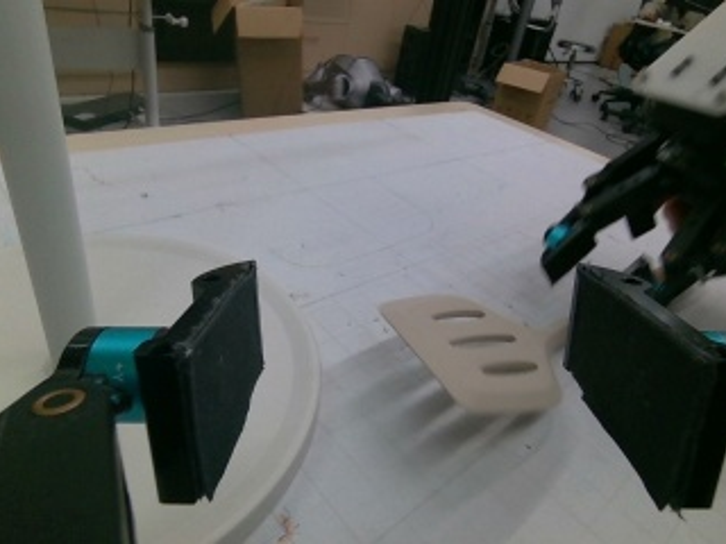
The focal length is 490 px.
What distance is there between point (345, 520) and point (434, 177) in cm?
35.6

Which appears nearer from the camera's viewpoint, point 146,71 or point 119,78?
point 146,71

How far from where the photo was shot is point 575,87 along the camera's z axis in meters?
3.739

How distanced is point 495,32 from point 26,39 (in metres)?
3.920

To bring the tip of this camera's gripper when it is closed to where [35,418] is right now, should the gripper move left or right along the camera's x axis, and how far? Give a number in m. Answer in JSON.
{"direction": "left", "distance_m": 0.051}

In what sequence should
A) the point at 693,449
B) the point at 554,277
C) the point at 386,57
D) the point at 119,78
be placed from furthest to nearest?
the point at 386,57 > the point at 119,78 > the point at 554,277 > the point at 693,449

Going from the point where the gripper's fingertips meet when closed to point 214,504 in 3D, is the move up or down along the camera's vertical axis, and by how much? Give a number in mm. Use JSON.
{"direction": "down", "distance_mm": 74}

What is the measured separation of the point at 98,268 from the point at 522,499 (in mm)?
241

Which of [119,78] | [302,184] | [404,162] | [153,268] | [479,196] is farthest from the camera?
[119,78]

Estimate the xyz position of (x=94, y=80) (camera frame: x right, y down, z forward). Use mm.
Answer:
(-1198, -855, 2194)

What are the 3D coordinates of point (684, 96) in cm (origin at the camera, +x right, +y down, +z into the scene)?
(15.5, -8.5, 23.4)

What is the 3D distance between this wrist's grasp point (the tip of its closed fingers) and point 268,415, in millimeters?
119

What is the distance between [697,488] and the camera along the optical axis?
6.9 cm

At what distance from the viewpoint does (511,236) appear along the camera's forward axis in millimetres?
402

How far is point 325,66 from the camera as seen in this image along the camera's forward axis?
267.4cm

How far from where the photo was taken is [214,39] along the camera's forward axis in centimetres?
248.5

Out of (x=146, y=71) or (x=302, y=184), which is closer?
(x=302, y=184)

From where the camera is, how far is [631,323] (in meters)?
0.082

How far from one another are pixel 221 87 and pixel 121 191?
8.289 feet

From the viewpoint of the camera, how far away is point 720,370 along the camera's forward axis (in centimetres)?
6.4

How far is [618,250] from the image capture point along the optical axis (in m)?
0.414

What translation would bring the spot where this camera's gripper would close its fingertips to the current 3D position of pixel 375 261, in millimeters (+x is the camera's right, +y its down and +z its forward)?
(-2, -14, 226)

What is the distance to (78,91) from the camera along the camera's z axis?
86.35 inches

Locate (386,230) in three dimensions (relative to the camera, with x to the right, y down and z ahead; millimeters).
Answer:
(18, -32, 378)

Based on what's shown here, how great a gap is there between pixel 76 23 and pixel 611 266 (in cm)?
210.1

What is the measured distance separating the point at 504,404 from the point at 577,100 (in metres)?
4.158
